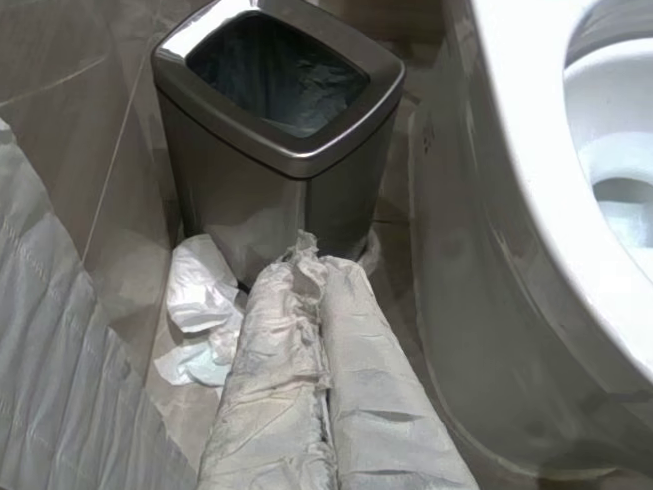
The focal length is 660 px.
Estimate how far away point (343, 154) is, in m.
0.620
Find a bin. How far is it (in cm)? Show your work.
Pixel: (280, 84)
Opposite edges: (169, 150), (397, 104)
Apparent size = sqrt((397 - 169)^2 + (150 - 104)^2) = 233 px
Actual size: about 23.9 cm
Depth = focal length * actual size / apparent size = 660 * 23.9 / 233 = 67.7 cm
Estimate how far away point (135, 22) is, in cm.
62.2
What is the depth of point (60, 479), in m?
0.281
